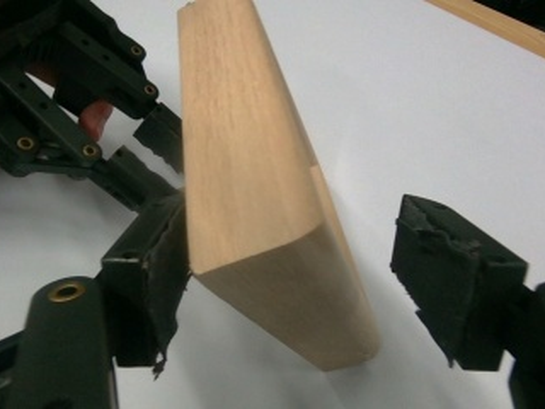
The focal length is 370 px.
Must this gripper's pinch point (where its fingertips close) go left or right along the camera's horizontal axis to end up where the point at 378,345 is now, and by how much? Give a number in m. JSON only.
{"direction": "right", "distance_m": 0.045}

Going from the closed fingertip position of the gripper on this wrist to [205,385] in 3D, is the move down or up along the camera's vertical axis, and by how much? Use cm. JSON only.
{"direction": "down", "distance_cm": 7.5}

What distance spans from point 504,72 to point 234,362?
0.331m

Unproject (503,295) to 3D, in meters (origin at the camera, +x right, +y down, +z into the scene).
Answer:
(0.043, 0.017, 0.071)

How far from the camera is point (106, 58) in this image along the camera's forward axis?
16.5 cm

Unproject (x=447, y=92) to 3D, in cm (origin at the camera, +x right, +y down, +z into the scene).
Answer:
(14.3, -9.1, 30.8)

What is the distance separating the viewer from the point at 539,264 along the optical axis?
21.2cm

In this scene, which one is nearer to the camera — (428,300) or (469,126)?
(428,300)

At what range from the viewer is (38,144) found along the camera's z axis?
136 millimetres

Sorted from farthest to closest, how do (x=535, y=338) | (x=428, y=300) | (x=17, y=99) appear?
(x=17, y=99), (x=428, y=300), (x=535, y=338)

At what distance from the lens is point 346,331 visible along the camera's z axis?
0.113 metres

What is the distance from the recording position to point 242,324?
18.2cm

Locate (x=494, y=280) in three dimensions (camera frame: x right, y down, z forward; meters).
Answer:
(0.041, 0.014, 0.069)

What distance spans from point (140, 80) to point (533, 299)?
168 mm

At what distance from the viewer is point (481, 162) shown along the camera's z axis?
260 mm

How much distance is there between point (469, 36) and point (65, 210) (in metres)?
0.388

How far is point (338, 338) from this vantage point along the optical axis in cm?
11.9

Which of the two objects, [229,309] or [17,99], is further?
[229,309]

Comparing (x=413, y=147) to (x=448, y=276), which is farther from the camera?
(x=413, y=147)

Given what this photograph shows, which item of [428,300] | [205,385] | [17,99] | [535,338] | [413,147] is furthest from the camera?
[413,147]

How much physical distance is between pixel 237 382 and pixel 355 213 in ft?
0.384

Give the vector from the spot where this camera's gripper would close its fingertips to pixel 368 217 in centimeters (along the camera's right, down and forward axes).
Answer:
(5.4, 0.1, 11.4)

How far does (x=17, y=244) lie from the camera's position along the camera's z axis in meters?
0.201

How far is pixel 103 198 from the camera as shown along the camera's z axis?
224 mm

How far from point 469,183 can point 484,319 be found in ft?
0.655

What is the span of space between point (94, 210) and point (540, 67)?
387 millimetres

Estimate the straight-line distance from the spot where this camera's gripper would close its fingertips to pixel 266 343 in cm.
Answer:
8.8
